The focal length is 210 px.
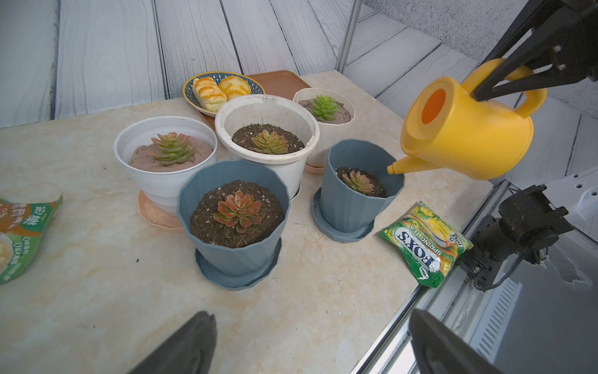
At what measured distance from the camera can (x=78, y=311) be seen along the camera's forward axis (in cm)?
26.9

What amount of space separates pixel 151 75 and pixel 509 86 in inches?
26.63

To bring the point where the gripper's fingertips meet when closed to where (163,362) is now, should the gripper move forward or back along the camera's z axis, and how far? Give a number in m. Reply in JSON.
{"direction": "back", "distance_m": 0.034}

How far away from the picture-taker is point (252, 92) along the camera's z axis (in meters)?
0.585

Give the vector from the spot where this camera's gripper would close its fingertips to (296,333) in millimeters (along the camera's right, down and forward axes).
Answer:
(-15, 132, 206)

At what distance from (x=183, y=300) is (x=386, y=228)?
37.3 cm

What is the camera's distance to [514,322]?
1.243 ft

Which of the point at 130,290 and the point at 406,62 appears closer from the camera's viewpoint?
the point at 130,290

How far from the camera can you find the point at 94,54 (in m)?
0.429

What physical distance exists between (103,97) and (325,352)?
66.6cm

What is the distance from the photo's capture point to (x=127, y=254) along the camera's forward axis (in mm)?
318

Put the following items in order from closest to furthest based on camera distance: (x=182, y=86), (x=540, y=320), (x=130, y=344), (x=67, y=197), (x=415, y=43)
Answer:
(x=130, y=344)
(x=67, y=197)
(x=540, y=320)
(x=182, y=86)
(x=415, y=43)

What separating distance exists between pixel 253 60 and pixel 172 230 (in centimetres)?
55.1

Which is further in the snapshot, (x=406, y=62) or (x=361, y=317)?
(x=406, y=62)

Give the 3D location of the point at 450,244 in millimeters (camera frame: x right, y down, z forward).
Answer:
(287, 86, 418)

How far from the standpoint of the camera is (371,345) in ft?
1.029

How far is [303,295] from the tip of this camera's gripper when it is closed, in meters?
0.256

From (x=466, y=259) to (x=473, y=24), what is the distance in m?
0.621

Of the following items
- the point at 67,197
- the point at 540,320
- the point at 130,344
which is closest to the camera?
the point at 130,344

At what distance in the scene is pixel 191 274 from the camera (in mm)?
319

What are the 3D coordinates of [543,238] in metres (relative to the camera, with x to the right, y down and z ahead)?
(0.393, 0.061, 0.346)

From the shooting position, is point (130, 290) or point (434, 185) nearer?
point (130, 290)

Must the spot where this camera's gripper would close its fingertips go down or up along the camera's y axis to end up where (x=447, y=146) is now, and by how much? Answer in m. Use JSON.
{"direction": "up", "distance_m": 0.109}

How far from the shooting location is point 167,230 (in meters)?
0.348

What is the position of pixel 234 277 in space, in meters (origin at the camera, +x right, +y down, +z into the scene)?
(-0.108, 0.111, 0.312)

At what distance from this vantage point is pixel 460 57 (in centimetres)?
63.6

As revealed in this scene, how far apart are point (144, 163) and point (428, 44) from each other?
848 millimetres
